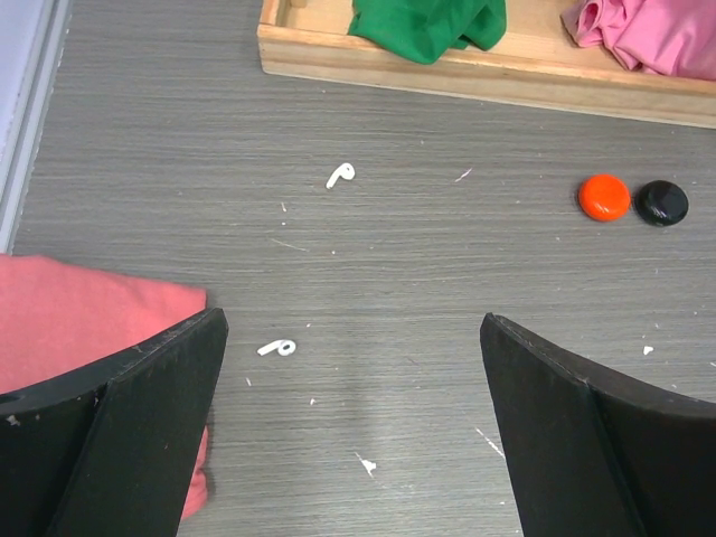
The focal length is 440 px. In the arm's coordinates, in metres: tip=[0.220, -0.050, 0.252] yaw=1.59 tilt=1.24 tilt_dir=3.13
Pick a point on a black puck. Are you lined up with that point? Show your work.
Black puck: at (660, 201)
Spot straight below the gripper: (332, 386)
Error right in the image ≈ 0.324 m
Error up in the image ≈ 0.180 m
Image right, in the arm's axes = (cos(yaw), sin(yaw)) = (cos(1.59), sin(1.59)) = (-0.019, 1.000)
Image up, in the arm's axes = (-sin(yaw), cos(yaw)) = (-1.000, -0.019)
Move = error right · image right + error up · image up = 0.324 · (-0.019, 1.000) + 0.180 · (-1.000, -0.019) = (-0.186, 0.321) m
Goal = tip + move = (0.220, -0.050) + (-0.186, 0.321) = (0.034, 0.271) m
Length of the move = √((-0.186)² + 0.321²) = 0.371 m
Lined up (within 0.02 m)? 0.371 ≥ 0.02, so no
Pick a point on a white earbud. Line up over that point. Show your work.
White earbud: at (344, 172)
Spot straight below the gripper: (332, 386)
Error right in the image ≈ 0.006 m
Error up in the image ≈ 0.205 m
Image right, in the arm's axes = (cos(yaw), sin(yaw)) = (cos(1.59), sin(1.59)) = (-0.019, 1.000)
Image up, in the arm's axes = (-sin(yaw), cos(yaw)) = (-1.000, -0.019)
Move = error right · image right + error up · image up = 0.006 · (-0.019, 1.000) + 0.205 · (-1.000, -0.019) = (-0.205, 0.002) m
Goal = tip + move = (0.220, -0.050) + (-0.205, 0.002) = (0.015, -0.048) m
Length of the move = √((-0.205)² + 0.002²) = 0.205 m
Lined up before the move (within 0.02 m)? 0.205 ≥ 0.02, so no
